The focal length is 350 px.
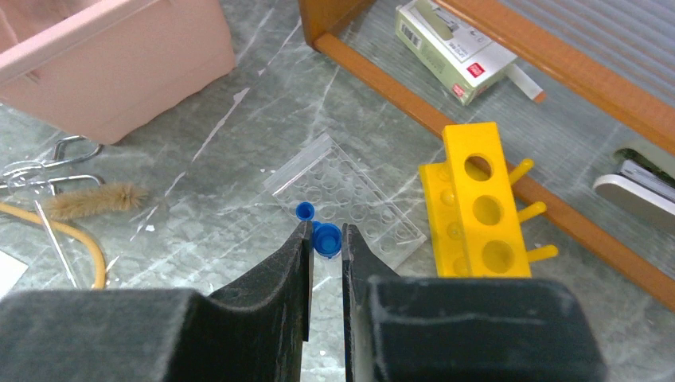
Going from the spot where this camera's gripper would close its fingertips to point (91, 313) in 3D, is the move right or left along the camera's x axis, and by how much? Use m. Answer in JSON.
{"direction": "left", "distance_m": 0.018}

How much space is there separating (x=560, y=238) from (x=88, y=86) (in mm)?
428

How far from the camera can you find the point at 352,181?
1.118 feet

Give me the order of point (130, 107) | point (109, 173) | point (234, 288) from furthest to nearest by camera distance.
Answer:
point (109, 173)
point (130, 107)
point (234, 288)

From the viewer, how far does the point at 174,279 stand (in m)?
0.318

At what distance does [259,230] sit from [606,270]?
321mm

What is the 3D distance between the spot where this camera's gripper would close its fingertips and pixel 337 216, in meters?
0.182

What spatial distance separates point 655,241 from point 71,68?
497 millimetres

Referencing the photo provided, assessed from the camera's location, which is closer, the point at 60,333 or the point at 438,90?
the point at 60,333

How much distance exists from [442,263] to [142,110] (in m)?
0.321

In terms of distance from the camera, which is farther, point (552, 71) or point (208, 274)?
point (208, 274)

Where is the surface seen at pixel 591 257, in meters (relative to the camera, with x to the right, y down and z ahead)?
(0.227, 0.062, 0.313)

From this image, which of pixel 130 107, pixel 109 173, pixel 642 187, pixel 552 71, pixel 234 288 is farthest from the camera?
pixel 109 173

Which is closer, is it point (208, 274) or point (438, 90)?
point (208, 274)

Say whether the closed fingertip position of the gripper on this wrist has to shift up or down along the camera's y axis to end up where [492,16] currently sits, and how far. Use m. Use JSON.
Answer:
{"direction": "up", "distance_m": 0.122}

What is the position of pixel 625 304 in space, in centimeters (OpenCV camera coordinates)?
(24.8, 10.1, 30.1)

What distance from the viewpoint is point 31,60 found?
0.736ft

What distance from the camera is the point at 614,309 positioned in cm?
30.0

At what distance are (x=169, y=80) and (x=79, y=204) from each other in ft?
0.468

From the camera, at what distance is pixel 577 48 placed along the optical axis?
20.2cm

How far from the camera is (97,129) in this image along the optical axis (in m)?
0.323

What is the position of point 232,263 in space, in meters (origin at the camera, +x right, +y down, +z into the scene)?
(-0.103, 0.069, 0.321)

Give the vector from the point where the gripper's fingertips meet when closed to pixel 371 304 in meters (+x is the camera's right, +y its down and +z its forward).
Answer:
(0.009, -0.005, -0.107)

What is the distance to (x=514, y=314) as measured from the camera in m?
0.033

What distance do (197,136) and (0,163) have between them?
0.680 feet

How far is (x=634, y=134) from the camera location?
0.338 meters

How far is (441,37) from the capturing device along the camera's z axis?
1.072 feet
